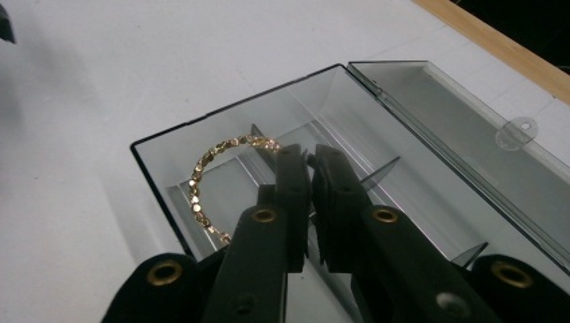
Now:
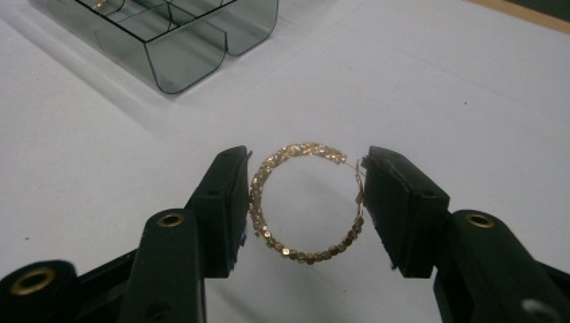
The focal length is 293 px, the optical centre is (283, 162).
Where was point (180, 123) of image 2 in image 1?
out of view
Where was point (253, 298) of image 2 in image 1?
out of view
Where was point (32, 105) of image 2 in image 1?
out of view
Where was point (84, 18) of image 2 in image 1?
out of view
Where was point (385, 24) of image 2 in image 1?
out of view
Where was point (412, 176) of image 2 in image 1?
on the gripper
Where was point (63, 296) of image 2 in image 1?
on the gripper
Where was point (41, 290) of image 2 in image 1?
on the gripper
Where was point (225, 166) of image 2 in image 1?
on the gripper
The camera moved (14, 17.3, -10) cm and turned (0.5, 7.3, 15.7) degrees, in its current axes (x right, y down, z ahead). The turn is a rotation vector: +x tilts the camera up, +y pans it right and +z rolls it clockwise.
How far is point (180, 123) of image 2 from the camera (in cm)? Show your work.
Same point in image 1: out of view, so can't triangulate
Depth by eye ≈ 18.5 cm
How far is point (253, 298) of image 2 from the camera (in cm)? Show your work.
Same point in image 1: out of view, so can't triangulate
Depth by eye ≈ 13.0 cm
